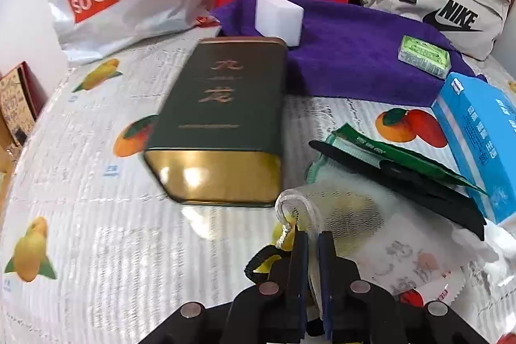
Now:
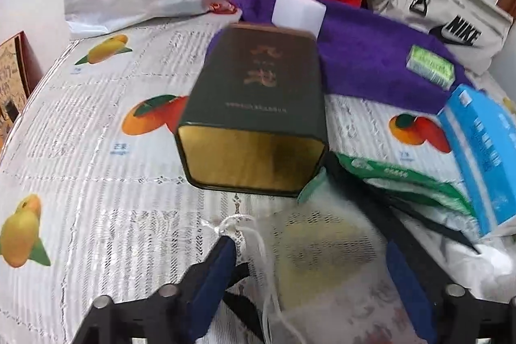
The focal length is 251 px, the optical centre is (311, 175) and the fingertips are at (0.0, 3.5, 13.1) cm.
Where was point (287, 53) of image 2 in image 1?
[247, 65]
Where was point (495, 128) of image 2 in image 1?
[491, 116]
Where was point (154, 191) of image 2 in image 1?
[140, 209]
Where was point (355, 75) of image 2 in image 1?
[336, 74]
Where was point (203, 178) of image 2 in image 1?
[180, 195]
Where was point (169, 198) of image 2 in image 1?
[153, 214]
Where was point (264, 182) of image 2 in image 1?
[236, 195]
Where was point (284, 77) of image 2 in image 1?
[242, 91]
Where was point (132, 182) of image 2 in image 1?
[122, 202]
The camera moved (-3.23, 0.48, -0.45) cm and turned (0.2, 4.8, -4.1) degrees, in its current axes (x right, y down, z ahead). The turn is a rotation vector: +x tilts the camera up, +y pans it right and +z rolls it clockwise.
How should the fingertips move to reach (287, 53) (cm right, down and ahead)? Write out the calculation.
In image 1: (247, 65)
Lens distortion: large, but it mostly cancels out here
Without the rotation = (247, 65) rotated by (-0.2, -4.8, 4.1) degrees = (232, 58)
Disparity in x = 232 − 287 = -55 px
Pixels from centre = 232 − 311 = -79 px
Depth = (focal length × move right − pixels from centre × move ahead) / disparity = (251 × (-3.23) − (-79) × (-0.45)) / (-55) = (-810.73 − 35.55) / (-55) = -846.28 / (-55) = 15.4 cm
Right of the camera ≈ -1.6 cm
Down from the camera ≈ -8.2 cm
From the fingertips = (right, down, depth) − fingertips = (-1.6, -8.2, 15.4) − (0.0, 3.5, 13.1) = (-1.6, -11.7, 2.3) cm
Between the fingers? no
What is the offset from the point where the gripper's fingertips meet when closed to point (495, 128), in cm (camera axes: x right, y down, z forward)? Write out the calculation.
In image 1: (491, 116)
Lens distortion: too large to triangulate
Depth by eye ≈ 19.5 cm
Right of the camera ≈ 18.1 cm
Down from the camera ≈ -4.6 cm
From the fingertips = (right, down, depth) − fingertips = (18.1, -4.6, 19.5) − (0.0, 3.5, 13.1) = (18.1, -8.1, 6.4) cm
Between the fingers? no
